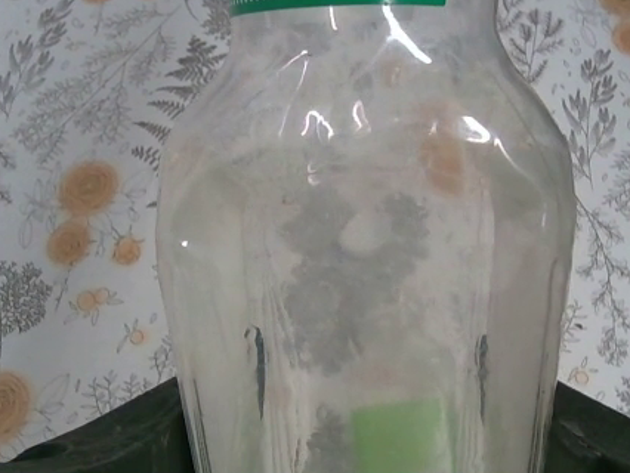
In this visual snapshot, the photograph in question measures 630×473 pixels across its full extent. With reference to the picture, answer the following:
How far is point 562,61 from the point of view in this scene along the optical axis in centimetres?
40.5

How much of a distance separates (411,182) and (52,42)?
1.513 feet

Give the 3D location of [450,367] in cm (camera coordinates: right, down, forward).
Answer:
(1.8, 1.7, 7.3)

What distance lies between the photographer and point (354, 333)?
7.2 cm

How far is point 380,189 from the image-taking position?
0.069 metres

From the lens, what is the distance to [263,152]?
0.072 metres

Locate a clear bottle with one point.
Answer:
[364,241]

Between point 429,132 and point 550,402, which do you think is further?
point 550,402

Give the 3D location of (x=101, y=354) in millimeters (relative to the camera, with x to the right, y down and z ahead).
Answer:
(-127, 71, 354)

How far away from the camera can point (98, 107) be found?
42.8 cm

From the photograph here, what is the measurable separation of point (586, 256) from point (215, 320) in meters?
0.323

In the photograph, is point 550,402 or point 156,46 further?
point 156,46

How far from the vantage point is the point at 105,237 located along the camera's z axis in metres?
0.386

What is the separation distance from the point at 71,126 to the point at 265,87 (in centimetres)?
38.9

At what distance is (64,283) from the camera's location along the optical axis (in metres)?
0.376

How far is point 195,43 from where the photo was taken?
0.443 m

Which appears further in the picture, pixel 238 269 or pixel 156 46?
pixel 156 46

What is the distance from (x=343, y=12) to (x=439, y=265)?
3.2 cm
